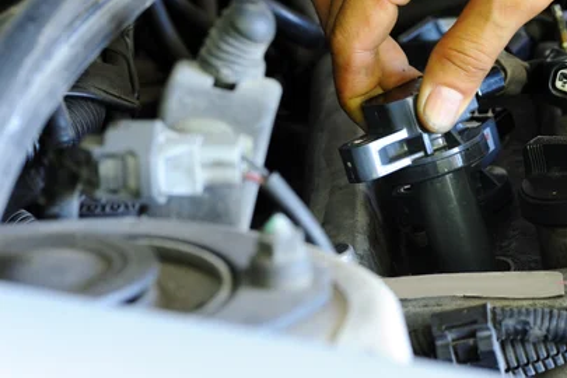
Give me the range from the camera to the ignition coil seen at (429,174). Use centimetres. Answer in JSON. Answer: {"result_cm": 63.0}
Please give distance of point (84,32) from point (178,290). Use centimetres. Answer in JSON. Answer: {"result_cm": 11.6}
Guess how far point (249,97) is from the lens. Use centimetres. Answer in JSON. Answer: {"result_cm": 48.3}
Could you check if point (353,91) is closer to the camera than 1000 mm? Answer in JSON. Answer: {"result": true}
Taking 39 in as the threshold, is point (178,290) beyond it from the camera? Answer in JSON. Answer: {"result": false}
